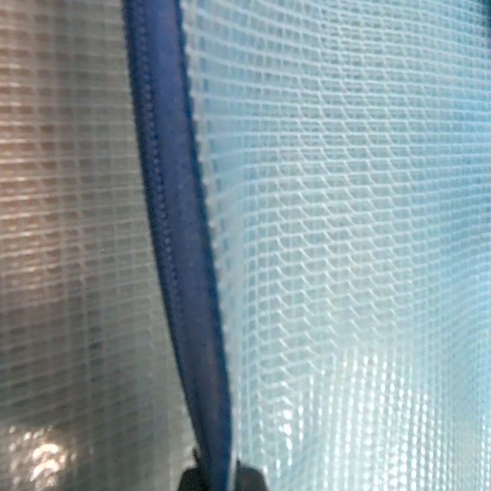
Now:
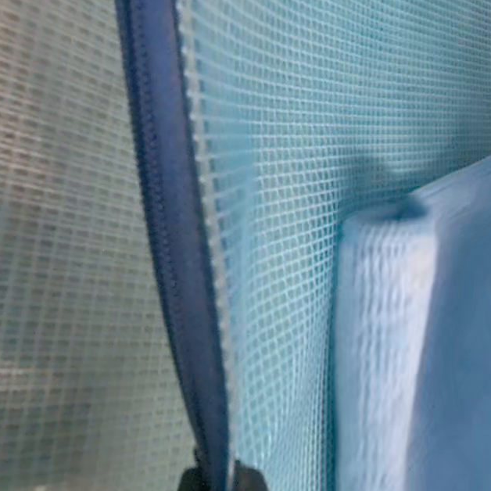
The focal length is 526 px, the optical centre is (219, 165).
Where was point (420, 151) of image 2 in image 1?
out of view
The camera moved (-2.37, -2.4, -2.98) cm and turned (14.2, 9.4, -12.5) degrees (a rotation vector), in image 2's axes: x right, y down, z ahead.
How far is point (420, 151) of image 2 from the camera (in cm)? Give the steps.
Same point in image 1: out of view, so can't triangulate
Depth ≈ 17.3 cm
